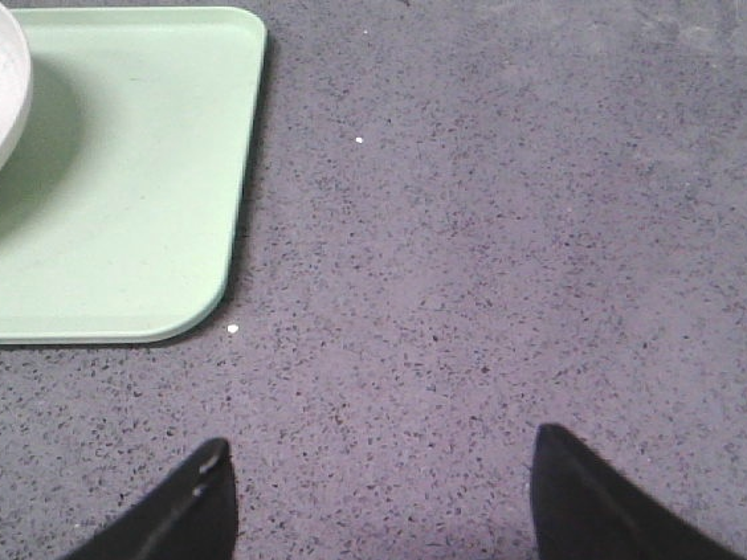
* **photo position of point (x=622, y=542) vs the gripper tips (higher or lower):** lower
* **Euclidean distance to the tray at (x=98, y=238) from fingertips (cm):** 27.0
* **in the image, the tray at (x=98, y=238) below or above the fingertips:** above
